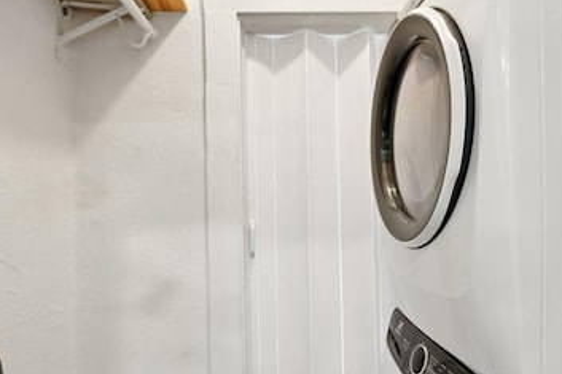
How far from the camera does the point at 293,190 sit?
140 cm

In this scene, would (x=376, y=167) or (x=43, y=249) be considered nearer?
(x=376, y=167)

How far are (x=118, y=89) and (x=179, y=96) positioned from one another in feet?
0.68

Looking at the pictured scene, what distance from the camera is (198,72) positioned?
4.42 feet

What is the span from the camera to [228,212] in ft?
4.26

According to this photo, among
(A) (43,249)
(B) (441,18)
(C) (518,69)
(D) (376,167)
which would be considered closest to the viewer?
(C) (518,69)

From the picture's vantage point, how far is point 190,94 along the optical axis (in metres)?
1.35

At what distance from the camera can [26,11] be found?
44.7 inches

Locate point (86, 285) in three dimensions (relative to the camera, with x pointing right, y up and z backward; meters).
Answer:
(-0.66, -0.34, -1.32)

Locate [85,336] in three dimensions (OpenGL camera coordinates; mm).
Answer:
(-664, -514, -1311)

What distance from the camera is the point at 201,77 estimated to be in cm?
135

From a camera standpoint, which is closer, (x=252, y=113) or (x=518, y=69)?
(x=518, y=69)

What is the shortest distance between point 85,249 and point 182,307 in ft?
1.27

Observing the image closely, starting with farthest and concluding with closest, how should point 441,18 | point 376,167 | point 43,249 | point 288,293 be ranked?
point 288,293
point 43,249
point 376,167
point 441,18

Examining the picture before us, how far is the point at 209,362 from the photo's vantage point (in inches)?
50.1

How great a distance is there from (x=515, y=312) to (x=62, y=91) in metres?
1.37

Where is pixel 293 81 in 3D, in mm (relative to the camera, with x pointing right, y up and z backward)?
(50, 375, -1420)

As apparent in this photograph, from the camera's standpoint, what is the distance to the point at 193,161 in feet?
4.39

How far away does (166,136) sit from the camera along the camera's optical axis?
53.1 inches

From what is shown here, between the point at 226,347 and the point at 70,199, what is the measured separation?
729mm

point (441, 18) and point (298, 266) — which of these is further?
point (298, 266)

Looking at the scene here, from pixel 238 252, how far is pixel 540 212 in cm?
92

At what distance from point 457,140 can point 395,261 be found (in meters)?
0.39
